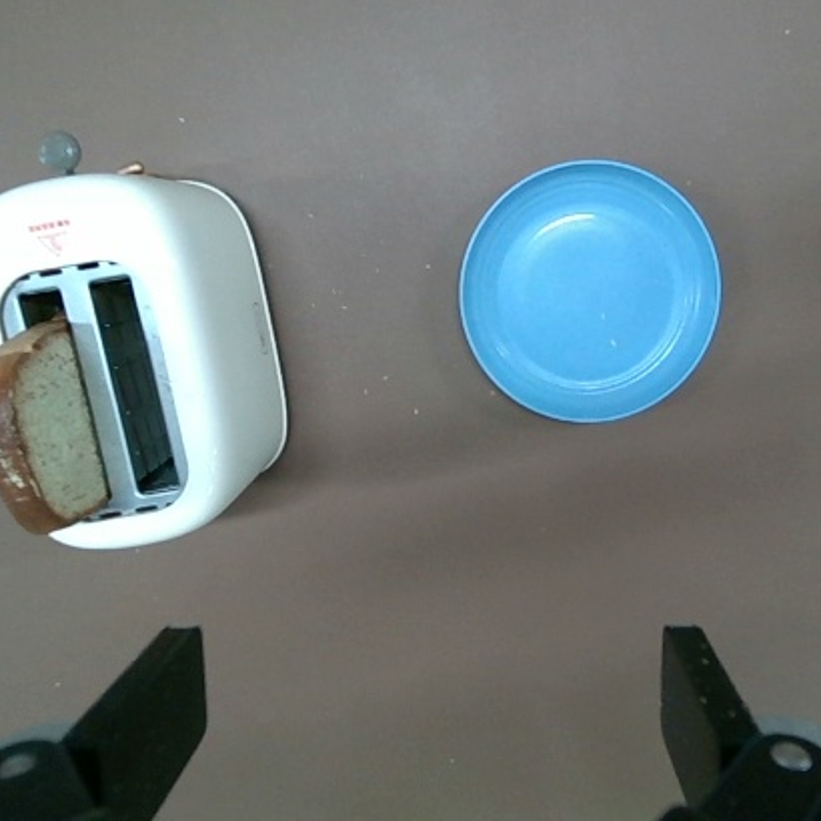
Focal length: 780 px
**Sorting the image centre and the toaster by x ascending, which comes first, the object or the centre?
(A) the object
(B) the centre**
A

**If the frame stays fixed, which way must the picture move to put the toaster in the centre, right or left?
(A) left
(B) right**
B

